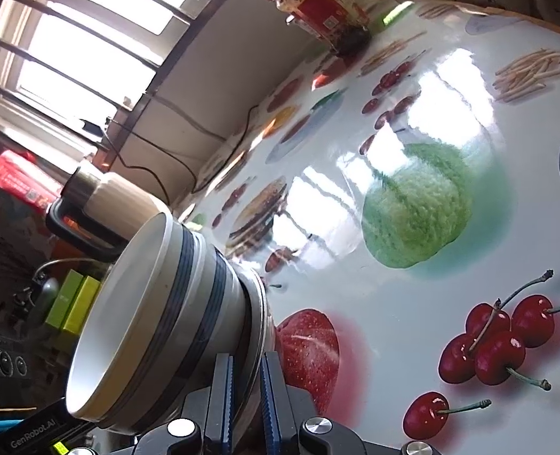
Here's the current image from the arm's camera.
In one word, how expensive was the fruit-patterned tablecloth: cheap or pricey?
I can't tell, because the photo doesn't show its price.

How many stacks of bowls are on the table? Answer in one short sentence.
There is one stack of bowls.

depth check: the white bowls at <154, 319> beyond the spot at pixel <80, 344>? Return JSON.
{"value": false}

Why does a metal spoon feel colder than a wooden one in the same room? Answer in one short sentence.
Metal conducts heat away from your hand faster than wood does.

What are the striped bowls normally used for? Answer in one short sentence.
They are normally used for holding and serving food.

